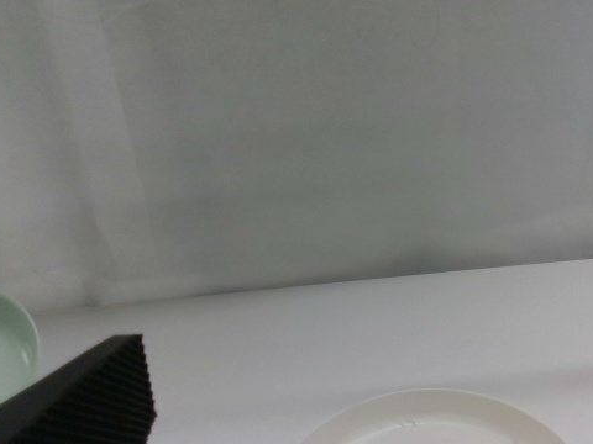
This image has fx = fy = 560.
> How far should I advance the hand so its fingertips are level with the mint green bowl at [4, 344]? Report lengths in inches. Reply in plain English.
Along the tool axis, the mint green bowl at [4, 344] sits beyond the tool tip by 10.0 in.
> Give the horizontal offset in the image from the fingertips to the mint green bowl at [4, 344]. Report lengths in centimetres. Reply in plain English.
The left-right offset of the mint green bowl at [4, 344] with respect to the end effector is 27.0 cm left.
